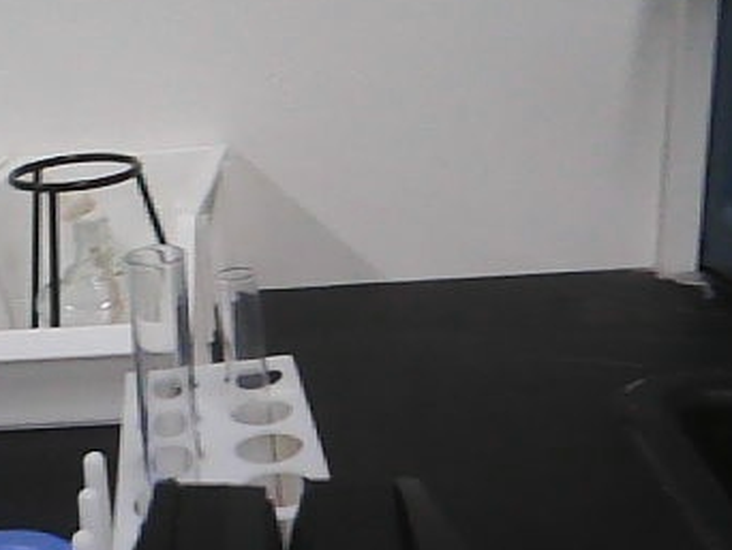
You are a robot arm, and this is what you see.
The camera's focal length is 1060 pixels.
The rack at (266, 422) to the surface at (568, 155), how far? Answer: 0.448 metres
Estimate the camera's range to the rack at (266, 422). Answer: 0.378 metres
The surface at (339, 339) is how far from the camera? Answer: 0.694 metres
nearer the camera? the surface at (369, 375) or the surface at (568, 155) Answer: The surface at (369, 375)
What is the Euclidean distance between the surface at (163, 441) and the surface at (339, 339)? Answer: 0.367 metres
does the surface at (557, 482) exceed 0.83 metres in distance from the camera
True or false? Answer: False
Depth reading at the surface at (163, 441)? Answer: 0.331 metres
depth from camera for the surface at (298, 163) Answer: 0.760 metres
